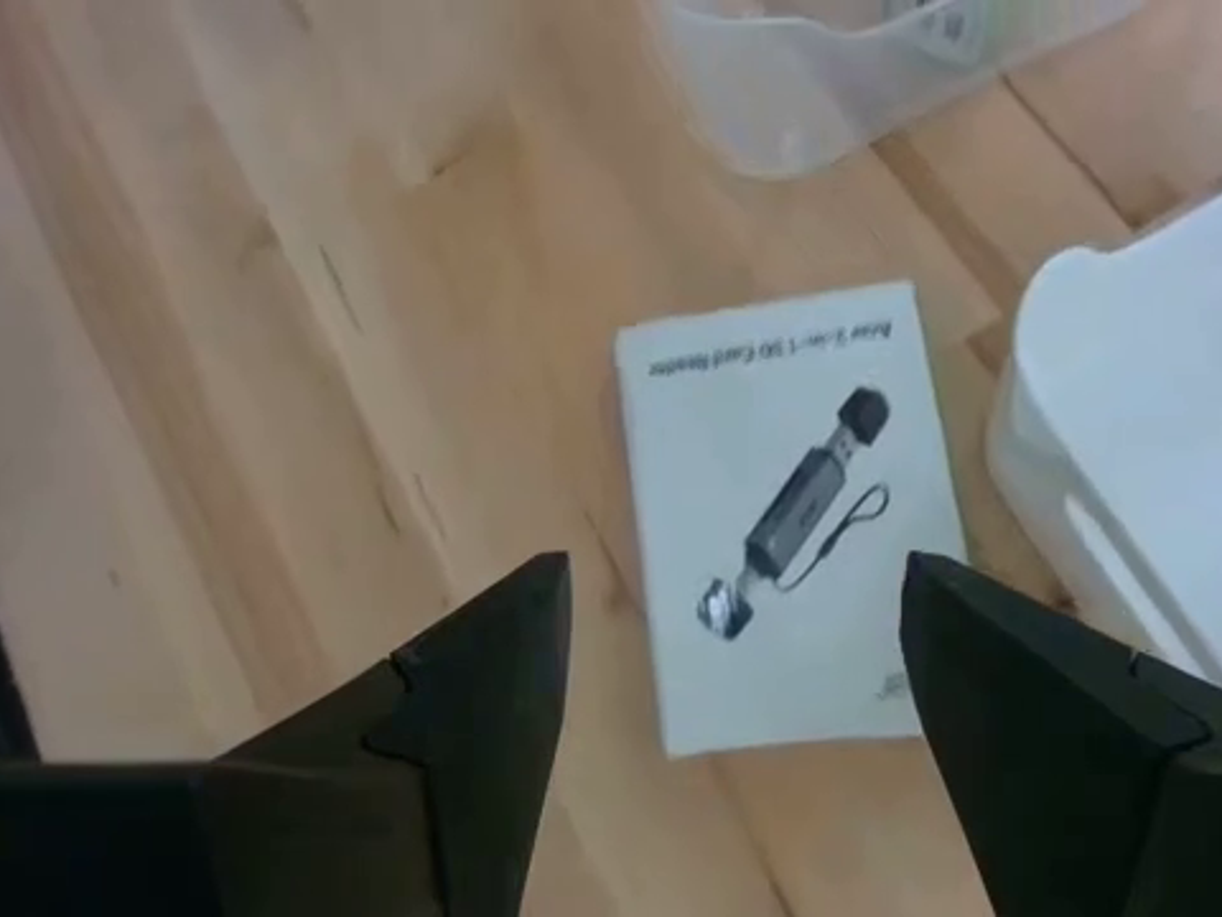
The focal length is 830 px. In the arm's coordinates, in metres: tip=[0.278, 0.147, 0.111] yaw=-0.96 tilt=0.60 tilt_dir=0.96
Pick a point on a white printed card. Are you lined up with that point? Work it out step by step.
White printed card: at (785, 518)
Going straight down, the gripper lands at: (808, 615)
Gap right in the picture ≈ -0.006 m
Gap up in the picture ≈ 0.025 m
Picture right, in the arm's axes = (cos(yaw), sin(yaw)) = (cos(-0.96), sin(-0.96)) = (0.574, -0.819)
Picture up, in the arm's axes = (-sin(yaw), cos(yaw)) = (0.819, 0.574)
Move = gap right × picture right + gap up × picture up = -0.006 × (0.574, -0.819) + 0.025 × (0.819, 0.574) = (0.017, 0.019) m
Target = tip + move = (0.278, 0.147) + (0.017, 0.019) = (0.295, 0.166) m
Distance to move = √(0.017² + 0.019²) = 0.025 m
Lined up (within 0.02 m)? 0.025 ≥ 0.02, so no
